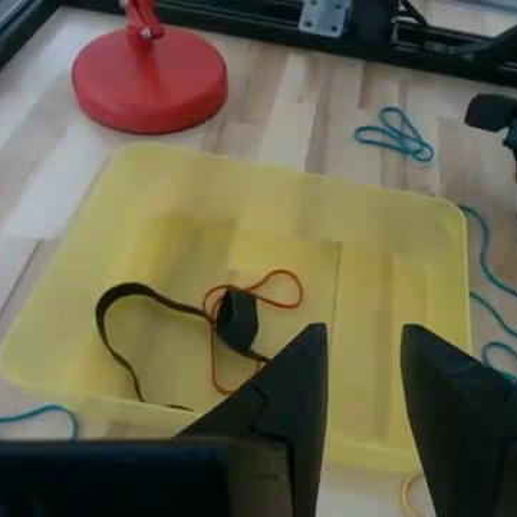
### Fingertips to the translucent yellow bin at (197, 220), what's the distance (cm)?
approx. 29.9 cm

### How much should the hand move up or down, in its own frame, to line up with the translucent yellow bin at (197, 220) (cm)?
4.2 cm down

